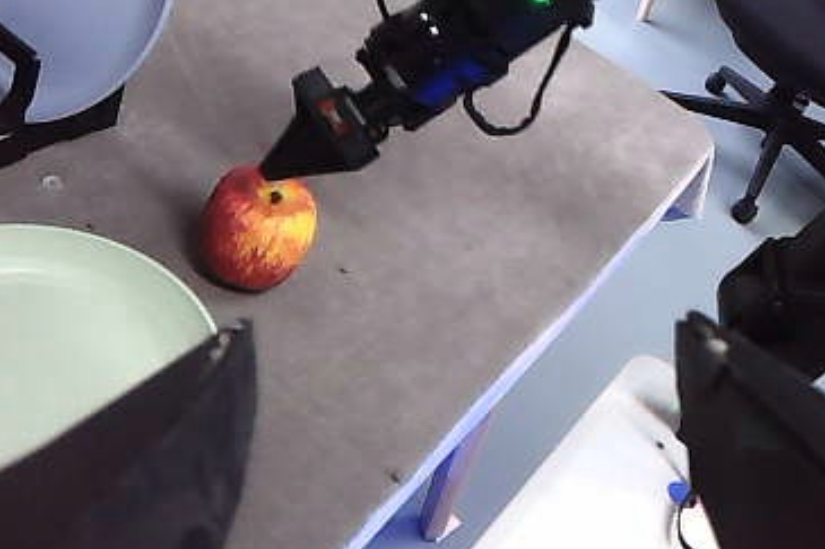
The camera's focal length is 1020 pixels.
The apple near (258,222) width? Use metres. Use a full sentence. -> Measured across, the apple near (258,222) comes to 0.069 metres.
